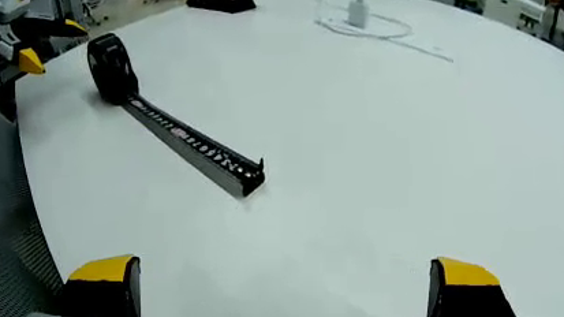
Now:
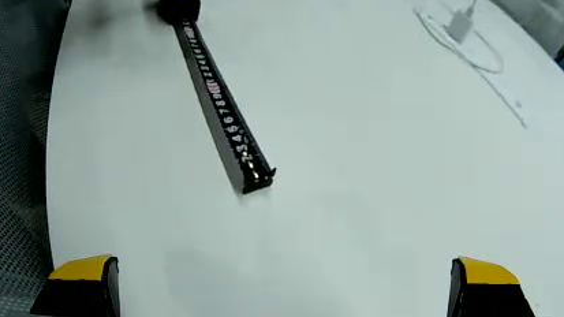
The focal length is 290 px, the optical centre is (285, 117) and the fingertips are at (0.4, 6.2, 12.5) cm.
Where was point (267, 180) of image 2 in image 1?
[259, 175]
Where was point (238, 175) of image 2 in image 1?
[232, 183]
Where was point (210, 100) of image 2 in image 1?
[181, 141]
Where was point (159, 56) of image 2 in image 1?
[117, 130]
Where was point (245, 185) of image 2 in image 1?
[243, 188]
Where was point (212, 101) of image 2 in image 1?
[183, 141]
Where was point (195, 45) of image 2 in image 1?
[147, 110]
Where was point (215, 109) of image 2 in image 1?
[188, 146]
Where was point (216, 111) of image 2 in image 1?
[190, 146]
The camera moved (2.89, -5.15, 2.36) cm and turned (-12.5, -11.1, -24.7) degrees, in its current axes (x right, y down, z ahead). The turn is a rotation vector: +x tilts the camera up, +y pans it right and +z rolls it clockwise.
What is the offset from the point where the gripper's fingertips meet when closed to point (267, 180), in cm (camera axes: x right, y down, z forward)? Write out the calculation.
Same point in image 1: (259, 175)
Lens distortion: small
Corrected for the turn = (259, 175) rotated by (12.5, 11.1, 24.7) degrees = (306, 109)
Parallax in y = 109 - 180 = -71 px
Pixels from centre = 109 - 117 = -8 px
Depth = (focal length · move down - pixels from centre · move ahead) / parallax = (290 · (-5.15) - (-8) · 2.36) / (-71) = (-1493.5 - (-18.88)) / (-71) = -1474.62 / (-71) = 20.8 cm
Right of the camera = (x - centre x) · depth / focal length = (267 - 285) · 20.8 / 290 = -1.3 cm
Down from the camera = (y - centre y) · depth / focal length = (180 - 117) · 20.8 / 290 = 4.5 cm
Offset = (right, down, depth) - fingertips = (-1.3, 4.5, 20.8) - (0.4, 6.2, 12.5) = (-1.7, -1.7, 8.3) cm
Is that point where the fingertips would close? no
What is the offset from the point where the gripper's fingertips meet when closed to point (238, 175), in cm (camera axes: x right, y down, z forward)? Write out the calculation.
Same point in image 1: (232, 183)
Lens distortion: small
Corrected for the turn = (232, 183) rotated by (12.5, 11.1, 24.7) degrees = (279, 104)
Parallax in y = 104 - 175 = -71 px
Pixels from centre = 104 - 117 = -13 px
Depth = (focal length · move down - pixels from centre · move ahead) / parallax = (290 · (-5.15) - (-13) · 2.36) / (-71) = (-1493.5 - (-30.68)) / (-71) = -1462.82 / (-71) = 20.6 cm
Right of the camera = (x - centre x) · depth / focal length = (238 - 285) · 20.6 / 290 = -3.3 cm
Down from the camera = (y - centre y) · depth / focal length = (175 - 117) · 20.6 / 290 = 4.1 cm
Offset = (right, down, depth) - fingertips = (-3.3, 4.1, 20.6) - (0.4, 6.2, 12.5) = (-3.7, -2.1, 8.1) cm
Is that point where the fingertips would close? no
